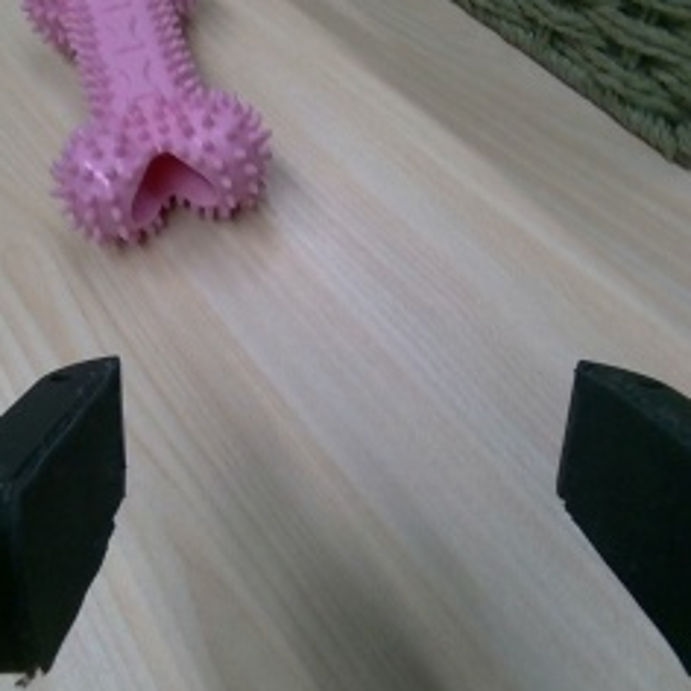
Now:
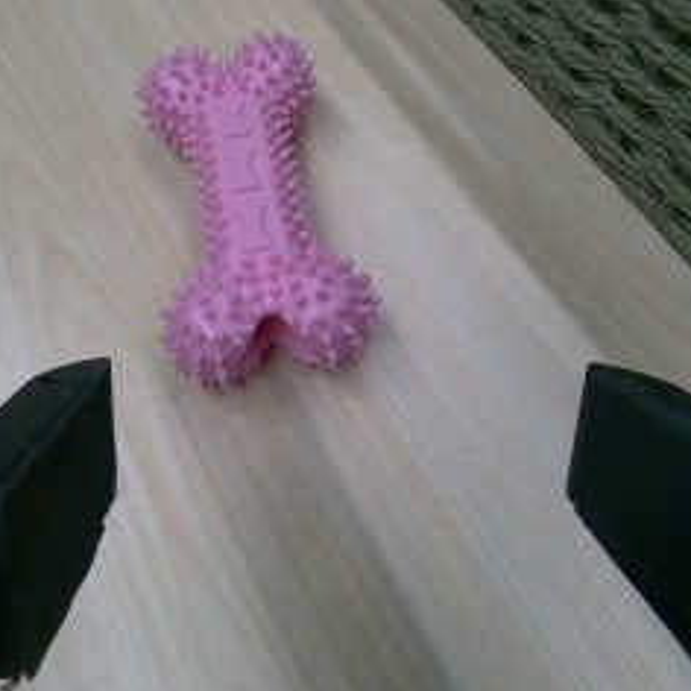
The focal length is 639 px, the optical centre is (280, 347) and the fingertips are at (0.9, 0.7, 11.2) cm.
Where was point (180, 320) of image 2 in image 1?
[67, 164]
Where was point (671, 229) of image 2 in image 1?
[551, 59]
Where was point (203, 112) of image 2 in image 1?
out of view
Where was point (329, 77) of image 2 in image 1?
out of view
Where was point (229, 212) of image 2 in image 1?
[113, 70]
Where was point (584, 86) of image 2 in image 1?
out of view
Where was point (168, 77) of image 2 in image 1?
out of view
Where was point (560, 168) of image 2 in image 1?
[444, 28]
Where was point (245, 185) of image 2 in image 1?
[127, 45]
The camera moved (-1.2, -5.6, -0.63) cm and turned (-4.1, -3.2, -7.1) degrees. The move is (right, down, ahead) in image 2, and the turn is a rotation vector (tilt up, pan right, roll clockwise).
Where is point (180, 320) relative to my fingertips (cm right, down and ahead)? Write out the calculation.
Same point in image 1: (67, 164)
Lens distortion: small
Without the rotation = (67, 164) rotated by (4.1, 3.2, 7.1) degrees = (128, 94)
Shift in y = 94 - 320 = -226 px
Pixels from centre = 94 - 347 = -253 px
Depth = (focal length * move down - pixels from centre * move ahead) / shift = (639 * (-5.6) - (-253) * (-0.63)) / (-226) = (-3578.4 - 159.39) / (-226) = -3737.79 / (-226) = 16.5 cm
Right of the camera = (x - centre x) * depth / focal length = (180 - 280) * 16.5 / 639 = -2.6 cm
Down from the camera = (y - centre y) * depth / focal length = (320 - 347) * 16.5 / 639 = -0.7 cm
Offset = (right, down, depth) - fingertips = (-2.6, -0.7, 16.5) - (0.9, 0.7, 11.2) = (-3.5, -1.4, 5.3) cm
Between the fingers? no
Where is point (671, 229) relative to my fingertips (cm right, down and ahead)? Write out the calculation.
Same point in image 1: (551, 59)
Lens distortion: small
Without the rotation = (551, 59) rotated by (4.1, 3.2, 7.1) degrees = (643, 34)
Shift in y = 34 - 229 = -195 px
Pixels from centre = 34 - 347 = -313 px
Depth = (focal length * move down - pixels from centre * move ahead) / shift = (639 * (-5.6) - (-313) * (-0.63)) / (-195) = (-3578.4 - 197.19) / (-195) = -3775.59 / (-195) = 19.4 cm
Right of the camera = (x - centre x) * depth / focal length = (671 - 280) * 19.4 / 639 = 11.9 cm
Down from the camera = (y - centre y) * depth / focal length = (229 - 347) * 19.4 / 639 = -3.6 cm
Offset = (right, down, depth) - fingertips = (11.9, -3.6, 19.4) - (0.9, 0.7, 11.2) = (11.0, -4.3, 8.2) cm
Between the fingers? no
